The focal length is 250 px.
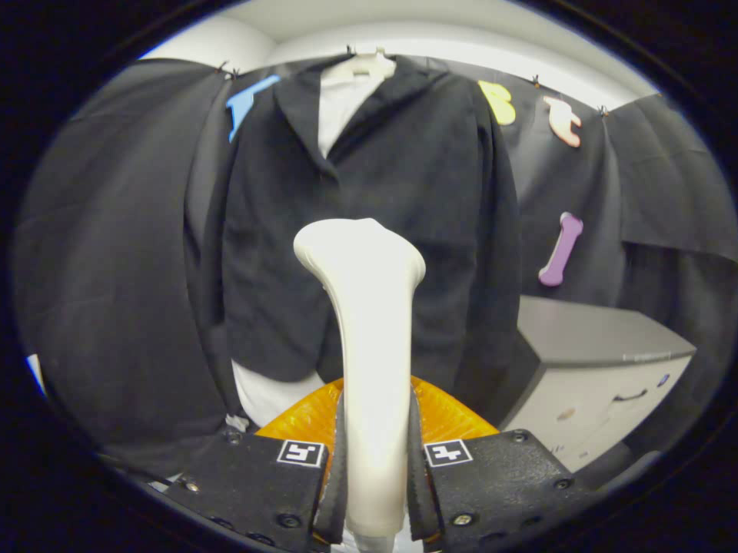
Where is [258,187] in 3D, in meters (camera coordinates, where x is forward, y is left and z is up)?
(0.300, 0.155, 0.142)

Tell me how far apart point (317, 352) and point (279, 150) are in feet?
1.05

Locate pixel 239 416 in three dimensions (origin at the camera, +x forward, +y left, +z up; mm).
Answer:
(1034, 752, -905)

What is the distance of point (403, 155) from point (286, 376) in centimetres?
37.6

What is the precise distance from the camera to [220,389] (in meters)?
0.97

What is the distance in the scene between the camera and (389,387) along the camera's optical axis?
4.05 inches

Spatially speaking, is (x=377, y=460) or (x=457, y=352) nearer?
(x=377, y=460)

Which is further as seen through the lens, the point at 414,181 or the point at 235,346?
the point at 235,346

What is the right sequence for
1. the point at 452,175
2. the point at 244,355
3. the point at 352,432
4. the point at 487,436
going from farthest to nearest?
the point at 244,355
the point at 452,175
the point at 352,432
the point at 487,436

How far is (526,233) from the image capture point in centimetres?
68.3

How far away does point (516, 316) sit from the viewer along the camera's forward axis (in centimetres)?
27.8

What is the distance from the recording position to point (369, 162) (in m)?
0.29

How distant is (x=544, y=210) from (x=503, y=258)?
59.8 cm

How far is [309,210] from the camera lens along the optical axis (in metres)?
0.29

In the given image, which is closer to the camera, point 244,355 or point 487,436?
point 487,436

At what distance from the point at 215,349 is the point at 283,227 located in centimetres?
100.5

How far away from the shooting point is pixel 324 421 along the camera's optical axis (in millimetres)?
87

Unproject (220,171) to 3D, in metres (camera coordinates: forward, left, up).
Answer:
(0.343, 0.268, 0.214)

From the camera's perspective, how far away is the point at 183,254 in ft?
2.46

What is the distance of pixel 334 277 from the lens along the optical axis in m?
0.14

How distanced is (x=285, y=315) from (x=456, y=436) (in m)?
0.28

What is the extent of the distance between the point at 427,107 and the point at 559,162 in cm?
69.3

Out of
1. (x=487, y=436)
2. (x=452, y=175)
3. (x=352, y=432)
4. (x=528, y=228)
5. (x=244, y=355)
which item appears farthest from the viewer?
(x=528, y=228)
